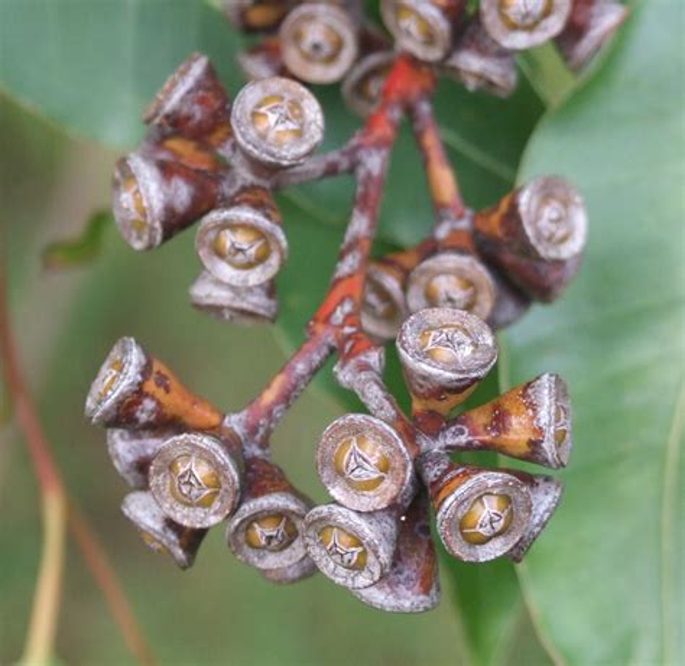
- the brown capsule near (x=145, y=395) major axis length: 0.4 inches
